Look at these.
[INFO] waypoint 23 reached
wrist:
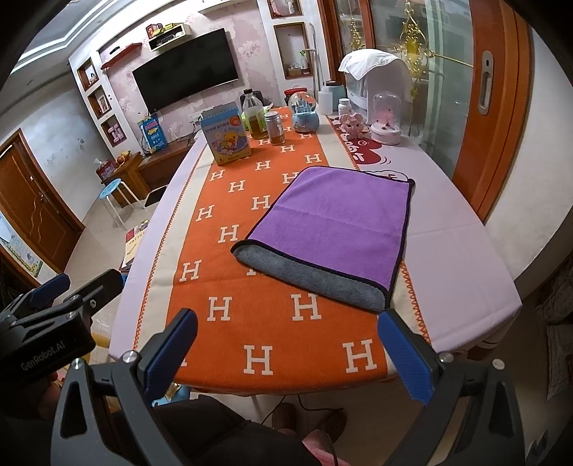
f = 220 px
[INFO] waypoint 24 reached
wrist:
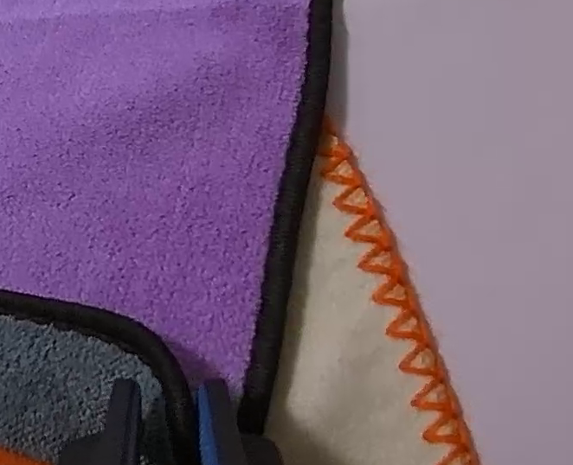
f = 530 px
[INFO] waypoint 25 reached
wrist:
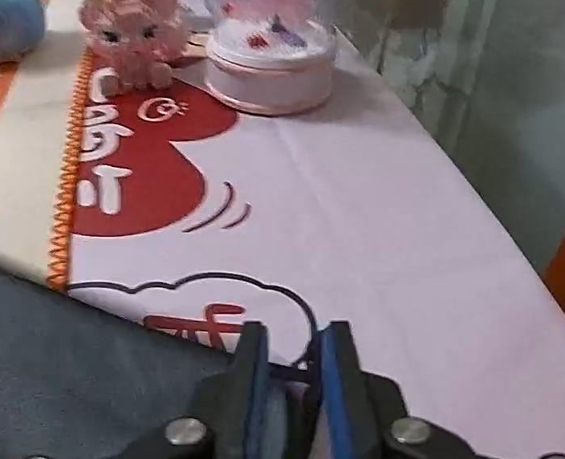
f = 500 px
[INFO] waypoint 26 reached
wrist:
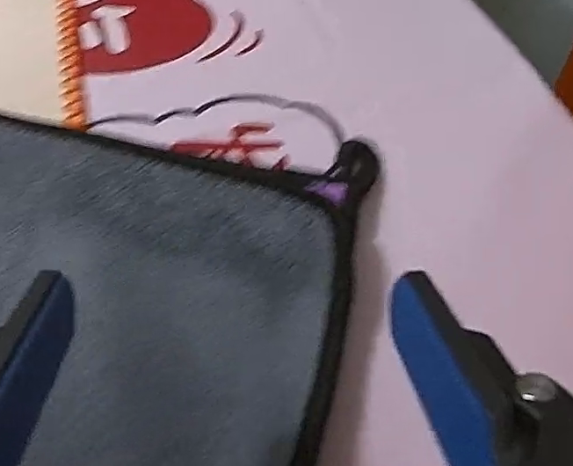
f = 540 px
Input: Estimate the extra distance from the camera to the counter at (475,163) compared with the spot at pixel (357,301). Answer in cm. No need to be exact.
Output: 4 centimeters more distance.
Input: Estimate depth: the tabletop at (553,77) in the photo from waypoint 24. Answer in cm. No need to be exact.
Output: 17 centimeters or so.
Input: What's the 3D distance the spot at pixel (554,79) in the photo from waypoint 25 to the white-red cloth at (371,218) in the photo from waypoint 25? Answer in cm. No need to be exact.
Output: approx 27 centimeters
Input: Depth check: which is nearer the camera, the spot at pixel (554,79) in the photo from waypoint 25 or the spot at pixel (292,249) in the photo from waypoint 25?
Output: That would be the spot at pixel (292,249) in the photo from waypoint 25.
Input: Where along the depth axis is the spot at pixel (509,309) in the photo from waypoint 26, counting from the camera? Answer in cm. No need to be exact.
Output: Somewhere near 22 centimeters.
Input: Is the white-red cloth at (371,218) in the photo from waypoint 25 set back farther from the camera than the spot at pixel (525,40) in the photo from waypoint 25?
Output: no
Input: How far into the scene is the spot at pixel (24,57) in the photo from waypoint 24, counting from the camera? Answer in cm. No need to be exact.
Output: About 18 centimeters.
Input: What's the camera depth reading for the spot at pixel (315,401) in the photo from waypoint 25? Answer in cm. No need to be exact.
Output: Estimated at 19 centimeters.
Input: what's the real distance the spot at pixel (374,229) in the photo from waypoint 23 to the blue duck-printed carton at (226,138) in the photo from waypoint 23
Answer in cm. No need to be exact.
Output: I get 51 centimeters.
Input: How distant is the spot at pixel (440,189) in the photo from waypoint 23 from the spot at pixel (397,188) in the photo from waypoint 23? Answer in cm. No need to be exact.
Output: About 13 centimeters.
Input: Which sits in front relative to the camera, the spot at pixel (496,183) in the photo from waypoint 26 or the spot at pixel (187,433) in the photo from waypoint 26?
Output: The spot at pixel (187,433) in the photo from waypoint 26, I think.
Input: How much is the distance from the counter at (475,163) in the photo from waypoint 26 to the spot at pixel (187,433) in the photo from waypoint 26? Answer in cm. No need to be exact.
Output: Straight line: 18 centimeters.
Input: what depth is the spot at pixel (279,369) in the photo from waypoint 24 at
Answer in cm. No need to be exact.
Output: Close to 14 centimeters.
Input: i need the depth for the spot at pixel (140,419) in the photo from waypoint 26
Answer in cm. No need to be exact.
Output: 18 centimeters or so.
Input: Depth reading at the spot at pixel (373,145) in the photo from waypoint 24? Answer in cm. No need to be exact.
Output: 16 centimeters.
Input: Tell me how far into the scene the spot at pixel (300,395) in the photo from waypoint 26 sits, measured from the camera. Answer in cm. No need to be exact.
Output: Roughly 18 centimeters from the viewpoint.
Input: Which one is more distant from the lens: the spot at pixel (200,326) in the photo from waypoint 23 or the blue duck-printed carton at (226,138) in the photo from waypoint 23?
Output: The blue duck-printed carton at (226,138) in the photo from waypoint 23 sits farther back.
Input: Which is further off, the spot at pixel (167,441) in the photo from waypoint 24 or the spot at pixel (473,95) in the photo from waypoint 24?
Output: The spot at pixel (473,95) in the photo from waypoint 24, I'd say.
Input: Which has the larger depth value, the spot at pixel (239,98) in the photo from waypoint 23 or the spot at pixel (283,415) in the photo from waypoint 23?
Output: It would be the spot at pixel (239,98) in the photo from waypoint 23.
